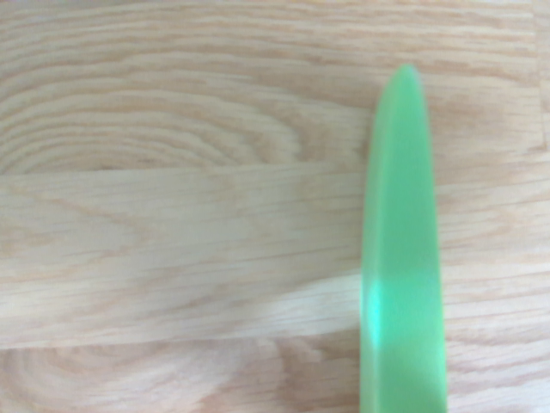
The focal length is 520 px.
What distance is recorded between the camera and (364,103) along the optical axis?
0.155 meters

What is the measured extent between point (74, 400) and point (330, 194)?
3.70 inches

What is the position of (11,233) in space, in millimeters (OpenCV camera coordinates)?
(-77, 9, 153)

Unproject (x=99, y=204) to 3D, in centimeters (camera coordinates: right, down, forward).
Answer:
(-5.2, 0.1, 15.4)

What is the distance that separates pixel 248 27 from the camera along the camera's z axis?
157 mm

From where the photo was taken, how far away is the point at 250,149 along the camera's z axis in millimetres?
154

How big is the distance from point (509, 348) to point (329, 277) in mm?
54

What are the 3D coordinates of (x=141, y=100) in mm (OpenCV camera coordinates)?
(-40, -30, 156)

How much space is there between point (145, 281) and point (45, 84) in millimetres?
66

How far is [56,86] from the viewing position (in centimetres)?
15.6

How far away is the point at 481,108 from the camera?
0.154 m

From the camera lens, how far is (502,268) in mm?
151

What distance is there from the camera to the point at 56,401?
0.150 metres

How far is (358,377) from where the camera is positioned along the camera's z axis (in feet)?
0.489

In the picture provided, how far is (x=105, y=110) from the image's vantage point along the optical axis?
15.6 cm

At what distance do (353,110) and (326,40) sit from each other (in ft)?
0.074

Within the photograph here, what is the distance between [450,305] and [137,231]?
9.3 cm
